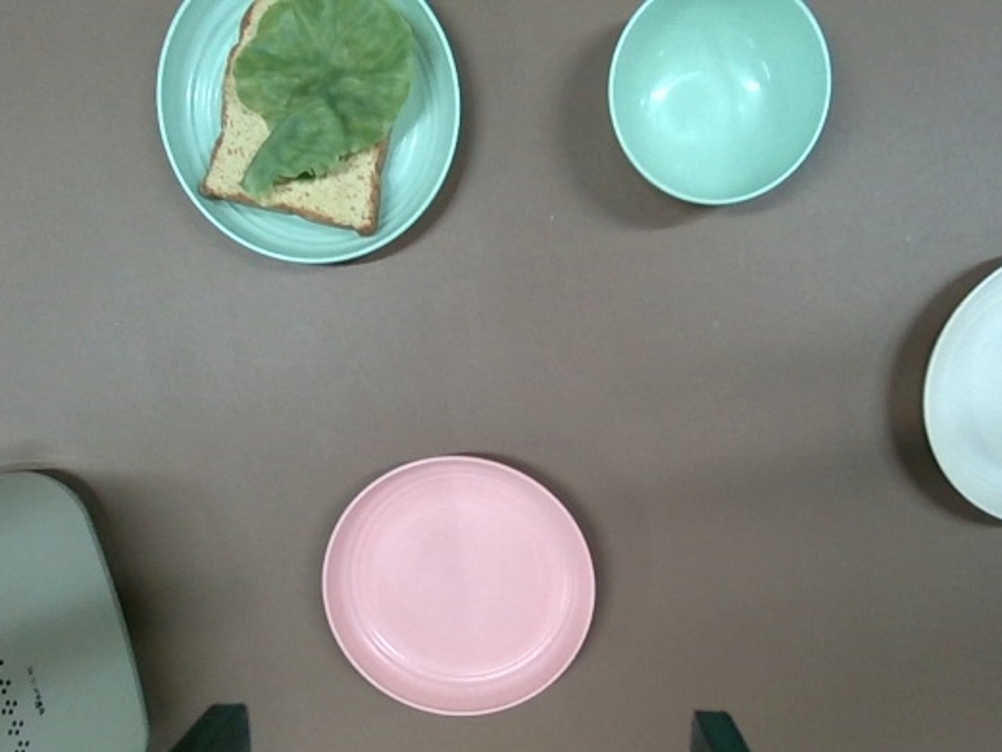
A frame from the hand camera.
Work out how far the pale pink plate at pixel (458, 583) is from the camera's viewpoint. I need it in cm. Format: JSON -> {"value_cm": 55.9}
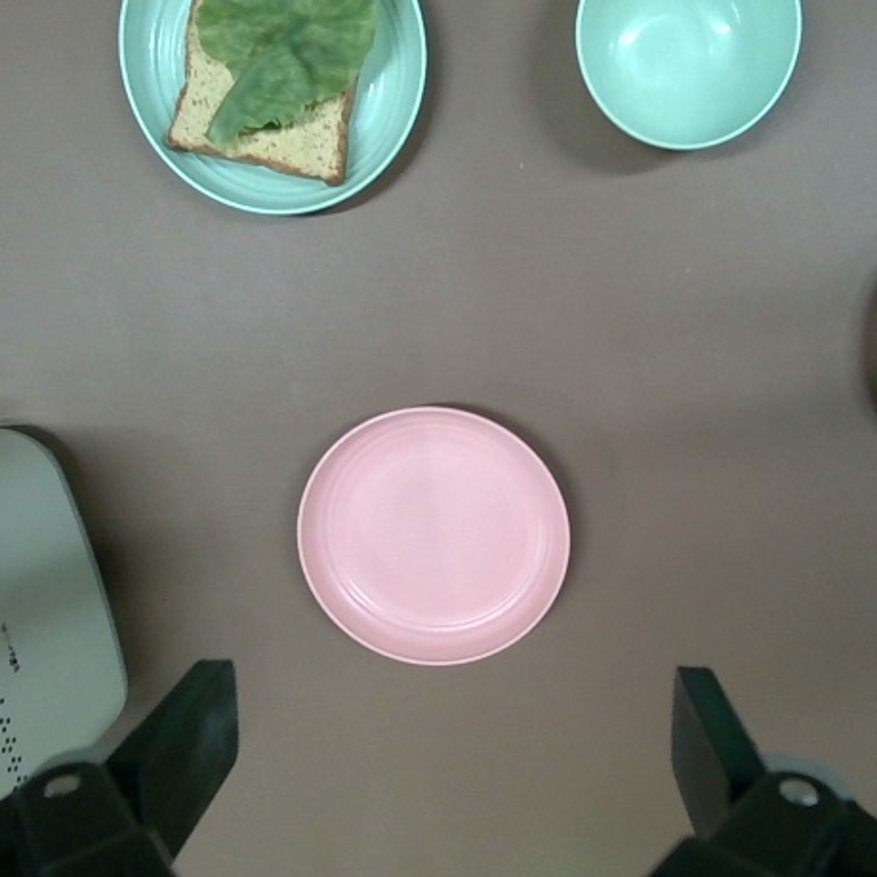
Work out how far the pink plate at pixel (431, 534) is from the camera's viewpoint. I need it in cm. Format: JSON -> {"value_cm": 55.4}
